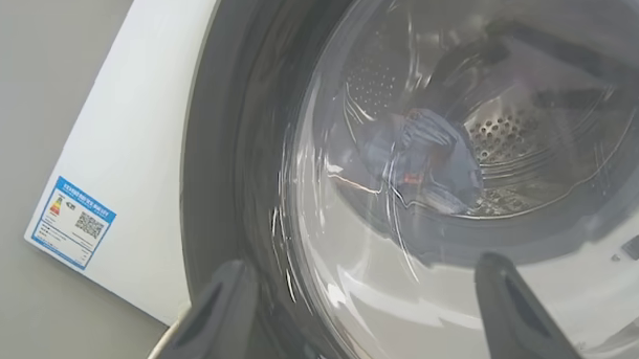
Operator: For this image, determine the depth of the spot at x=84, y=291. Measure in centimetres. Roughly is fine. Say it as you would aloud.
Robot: Sixty-three centimetres
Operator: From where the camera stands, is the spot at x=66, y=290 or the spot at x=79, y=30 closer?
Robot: The spot at x=66, y=290
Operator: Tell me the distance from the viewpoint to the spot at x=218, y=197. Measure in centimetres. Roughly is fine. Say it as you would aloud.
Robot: Forty-three centimetres
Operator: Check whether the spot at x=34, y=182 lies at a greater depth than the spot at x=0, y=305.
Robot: Yes
